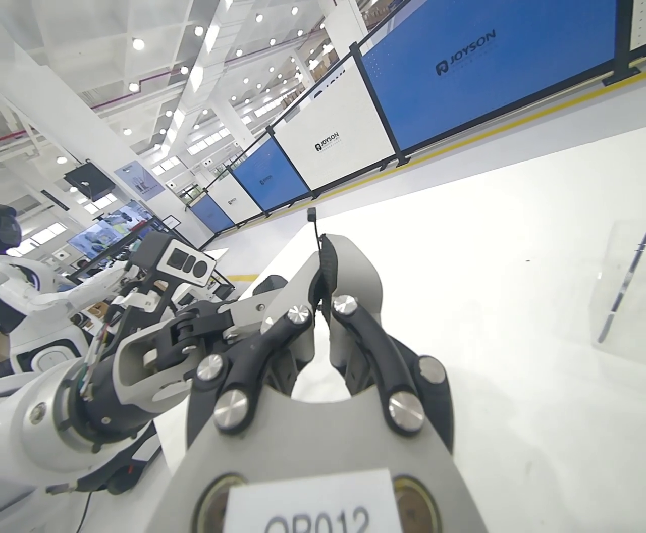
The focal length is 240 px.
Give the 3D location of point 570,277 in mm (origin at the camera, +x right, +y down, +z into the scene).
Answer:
(217, 21, 202)

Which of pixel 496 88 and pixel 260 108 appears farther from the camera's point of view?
pixel 260 108

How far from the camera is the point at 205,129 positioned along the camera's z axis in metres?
5.420

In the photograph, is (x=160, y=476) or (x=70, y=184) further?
(x=70, y=184)

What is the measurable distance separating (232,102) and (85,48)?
2612 millimetres

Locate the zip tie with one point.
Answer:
(312, 216)

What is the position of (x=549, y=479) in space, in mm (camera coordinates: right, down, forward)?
(130, 132, 131)

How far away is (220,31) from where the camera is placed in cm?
443.3

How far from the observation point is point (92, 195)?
4.550 meters

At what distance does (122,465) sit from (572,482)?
1.867 metres

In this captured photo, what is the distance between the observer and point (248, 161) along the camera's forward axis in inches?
128.39

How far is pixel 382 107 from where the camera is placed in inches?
81.77

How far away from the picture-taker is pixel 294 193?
10.833 ft

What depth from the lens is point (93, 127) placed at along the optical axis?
13.795 feet

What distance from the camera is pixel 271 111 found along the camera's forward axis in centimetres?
534.0

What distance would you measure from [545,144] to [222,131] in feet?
19.509

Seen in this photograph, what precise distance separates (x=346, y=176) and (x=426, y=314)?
271.1 centimetres

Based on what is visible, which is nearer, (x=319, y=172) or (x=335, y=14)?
(x=319, y=172)
